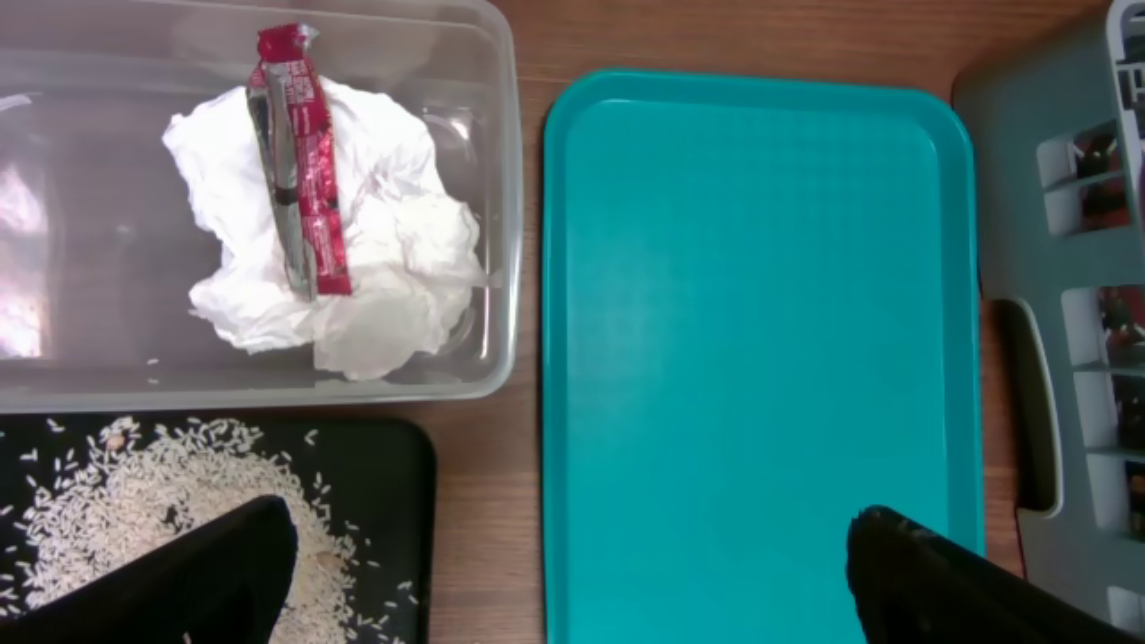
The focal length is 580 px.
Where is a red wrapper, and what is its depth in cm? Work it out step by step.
Pixel: (303, 152)
Edge pixels: (265, 169), (333, 156)
Size in the image = √((333 − 265)² + (169 − 156)²) = 69 px
True size ≈ 3.2 cm
Depth = focal length × true size / size in the image = 580 × 3.2 / 69 = 26.9 cm
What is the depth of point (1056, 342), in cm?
37.6
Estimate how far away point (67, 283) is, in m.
0.328
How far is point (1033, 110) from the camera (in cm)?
37.1
